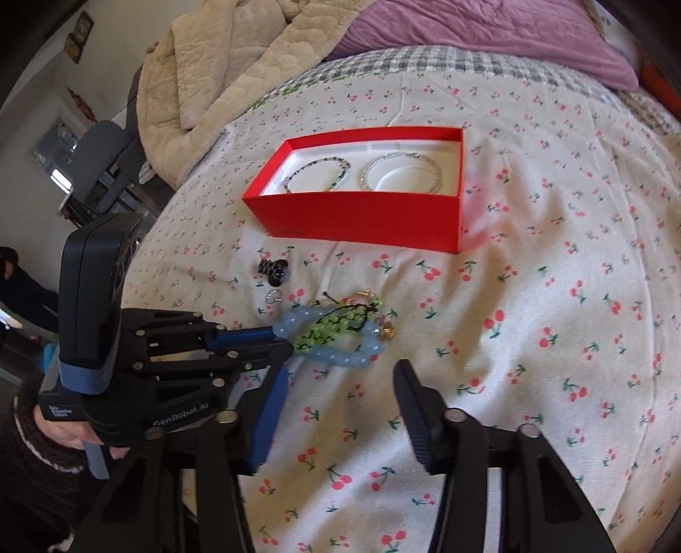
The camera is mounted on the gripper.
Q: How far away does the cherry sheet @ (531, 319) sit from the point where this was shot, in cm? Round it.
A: Maybe 13 cm.
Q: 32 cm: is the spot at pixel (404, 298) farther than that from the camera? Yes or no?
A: No
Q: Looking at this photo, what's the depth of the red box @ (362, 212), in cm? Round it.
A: 18 cm or so.
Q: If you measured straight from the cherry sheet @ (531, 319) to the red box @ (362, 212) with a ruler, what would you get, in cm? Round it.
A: About 14 cm.
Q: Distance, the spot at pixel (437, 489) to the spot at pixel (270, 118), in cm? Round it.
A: Around 56 cm, point to point.
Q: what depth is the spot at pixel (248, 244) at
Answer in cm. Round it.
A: About 25 cm from the camera.
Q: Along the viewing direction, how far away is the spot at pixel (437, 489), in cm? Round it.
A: That's 11 cm.
